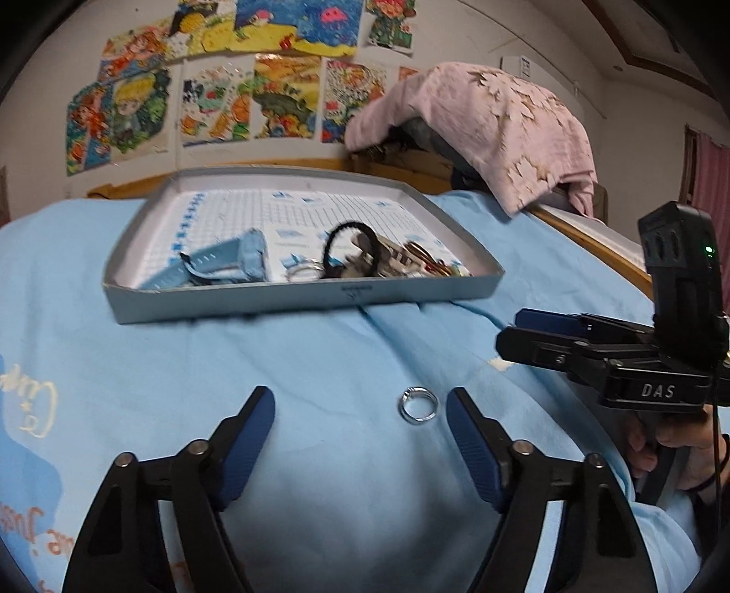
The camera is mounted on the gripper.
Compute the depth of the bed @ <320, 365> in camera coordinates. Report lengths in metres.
about 0.163 m

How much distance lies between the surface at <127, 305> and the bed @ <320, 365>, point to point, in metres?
about 0.140 m

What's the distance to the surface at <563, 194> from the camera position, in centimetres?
about 54.0 cm

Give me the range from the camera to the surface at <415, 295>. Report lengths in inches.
about 8.8 in

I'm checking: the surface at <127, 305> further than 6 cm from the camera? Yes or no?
yes

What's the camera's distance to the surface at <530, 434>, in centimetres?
about 12.7 cm

